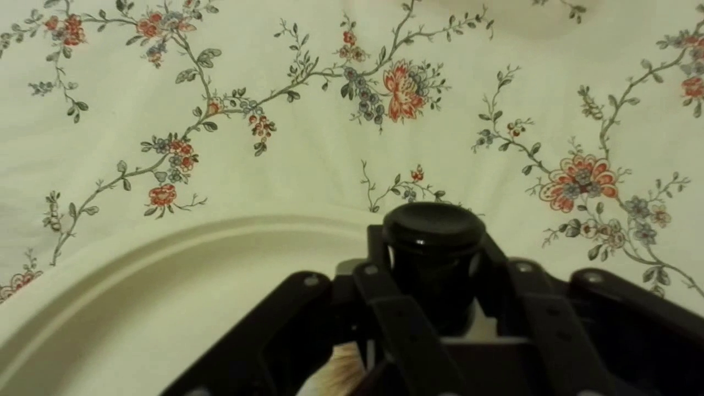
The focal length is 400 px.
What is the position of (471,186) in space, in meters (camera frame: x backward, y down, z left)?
(-0.241, -0.009, -0.069)

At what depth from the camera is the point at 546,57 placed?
0.260 metres

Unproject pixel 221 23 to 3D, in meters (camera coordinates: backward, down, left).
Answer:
(-0.268, -0.118, 0.089)

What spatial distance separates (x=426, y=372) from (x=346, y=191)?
0.559 ft

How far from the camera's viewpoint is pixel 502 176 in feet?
0.790

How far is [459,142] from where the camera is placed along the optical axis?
24.9cm

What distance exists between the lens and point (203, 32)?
0.266 meters

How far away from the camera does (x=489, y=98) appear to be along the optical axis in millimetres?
254

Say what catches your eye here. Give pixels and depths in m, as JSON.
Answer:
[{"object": "brush", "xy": [434, 228], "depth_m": 0.140}]

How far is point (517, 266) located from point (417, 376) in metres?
0.067

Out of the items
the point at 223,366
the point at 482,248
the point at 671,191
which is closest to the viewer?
the point at 223,366

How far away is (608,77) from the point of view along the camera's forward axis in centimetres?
25.4

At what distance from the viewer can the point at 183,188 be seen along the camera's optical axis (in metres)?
0.236

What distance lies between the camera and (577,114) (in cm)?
24.9

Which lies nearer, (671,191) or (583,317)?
(583,317)

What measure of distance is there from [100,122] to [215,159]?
76 millimetres

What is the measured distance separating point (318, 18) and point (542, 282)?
0.224 meters

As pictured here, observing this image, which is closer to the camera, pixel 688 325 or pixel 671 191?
pixel 688 325
